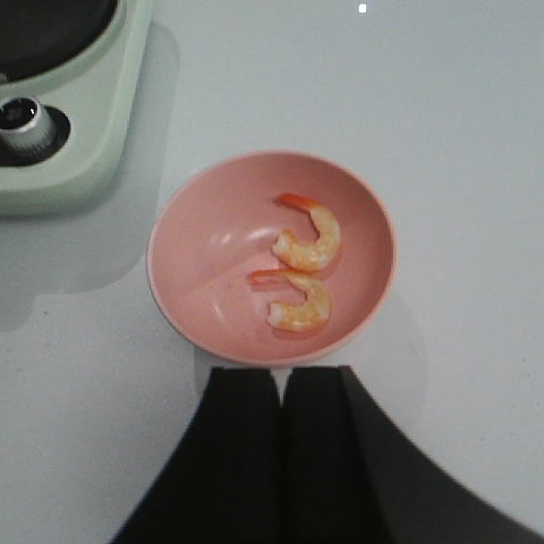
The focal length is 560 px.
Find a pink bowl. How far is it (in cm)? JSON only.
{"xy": [214, 232], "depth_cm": 34.8}
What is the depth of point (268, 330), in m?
0.329
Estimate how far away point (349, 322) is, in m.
0.310
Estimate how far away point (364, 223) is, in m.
0.324
